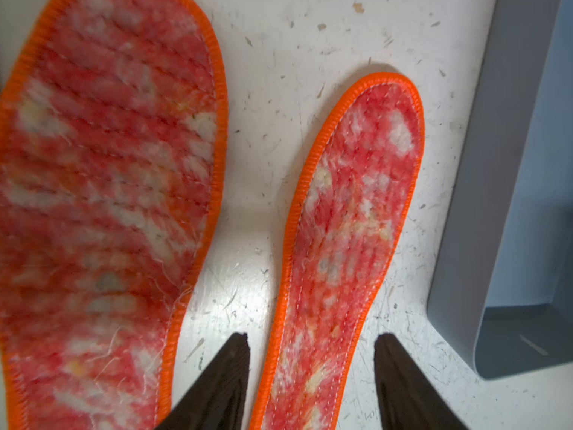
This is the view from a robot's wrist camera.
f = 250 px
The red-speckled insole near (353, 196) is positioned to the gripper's right.
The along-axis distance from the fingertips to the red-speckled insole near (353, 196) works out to 6.3 centimeters.
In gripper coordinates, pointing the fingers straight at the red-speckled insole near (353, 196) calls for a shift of 2.2 centimeters to the right and 2.8 centimeters up.
